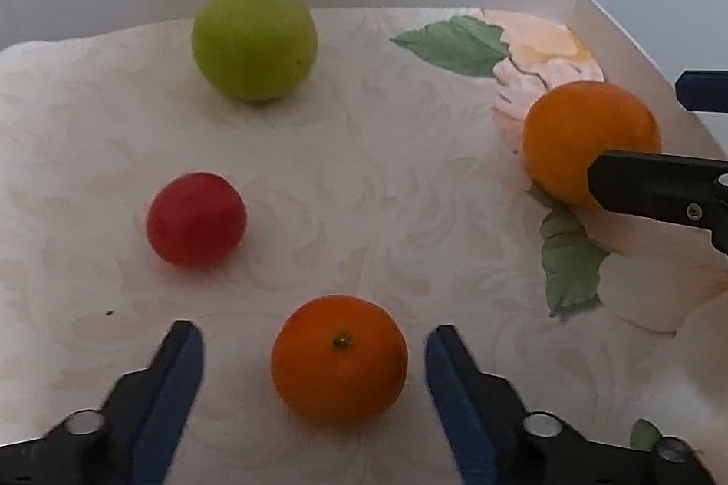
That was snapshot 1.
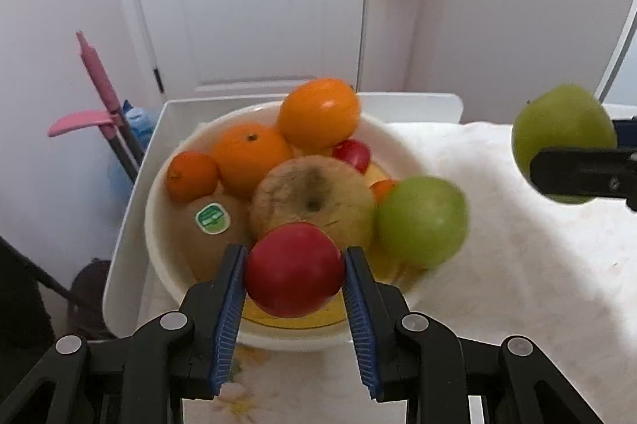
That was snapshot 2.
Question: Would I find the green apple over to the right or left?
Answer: right

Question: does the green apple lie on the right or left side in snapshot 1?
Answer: left

